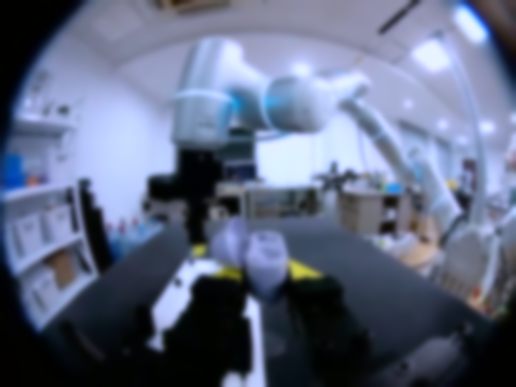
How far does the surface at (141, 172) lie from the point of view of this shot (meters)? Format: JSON {"result_m": 2.16}
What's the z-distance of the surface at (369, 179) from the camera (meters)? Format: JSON {"result_m": 2.35}
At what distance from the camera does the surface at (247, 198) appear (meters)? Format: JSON {"result_m": 2.56}
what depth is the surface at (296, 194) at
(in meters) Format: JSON {"result_m": 2.57}
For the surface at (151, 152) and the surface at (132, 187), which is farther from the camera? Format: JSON {"result": "surface at (151, 152)"}
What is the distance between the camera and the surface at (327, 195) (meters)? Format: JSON {"result_m": 2.48}
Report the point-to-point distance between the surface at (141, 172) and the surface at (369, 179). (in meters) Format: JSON {"result_m": 3.64}
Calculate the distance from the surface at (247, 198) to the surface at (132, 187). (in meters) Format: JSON {"result_m": 1.81}
